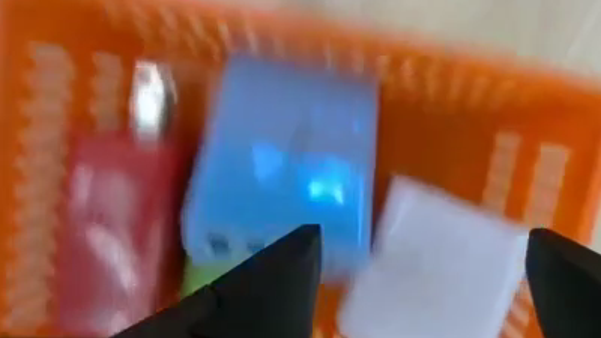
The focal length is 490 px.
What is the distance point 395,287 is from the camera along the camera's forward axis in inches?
4.64

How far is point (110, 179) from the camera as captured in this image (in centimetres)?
12.8

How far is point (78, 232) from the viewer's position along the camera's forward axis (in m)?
0.131

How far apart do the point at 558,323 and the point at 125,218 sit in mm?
103

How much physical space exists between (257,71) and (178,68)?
0.154ft

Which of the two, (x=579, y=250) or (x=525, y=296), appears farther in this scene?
(x=525, y=296)

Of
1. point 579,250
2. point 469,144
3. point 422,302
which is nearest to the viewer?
point 579,250

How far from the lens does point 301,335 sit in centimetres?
9.2

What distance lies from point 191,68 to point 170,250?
6.2 cm

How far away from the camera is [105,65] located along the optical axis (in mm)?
149

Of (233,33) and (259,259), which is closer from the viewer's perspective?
(259,259)

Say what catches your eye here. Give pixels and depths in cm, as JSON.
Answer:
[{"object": "blue block", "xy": [286, 173], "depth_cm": 12.1}, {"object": "white-lilac block", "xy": [428, 281], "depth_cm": 11.7}, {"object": "red block", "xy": [114, 226], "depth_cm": 13.1}]

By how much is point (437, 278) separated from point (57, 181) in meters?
0.104

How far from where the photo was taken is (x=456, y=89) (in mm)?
137

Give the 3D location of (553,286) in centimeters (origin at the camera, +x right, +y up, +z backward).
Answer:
(4.7, -2.2, -8.5)

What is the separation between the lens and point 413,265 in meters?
0.117

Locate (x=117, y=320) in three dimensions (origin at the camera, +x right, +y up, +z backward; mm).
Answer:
(-47, -39, -135)

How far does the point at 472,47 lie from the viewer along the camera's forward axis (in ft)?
0.547
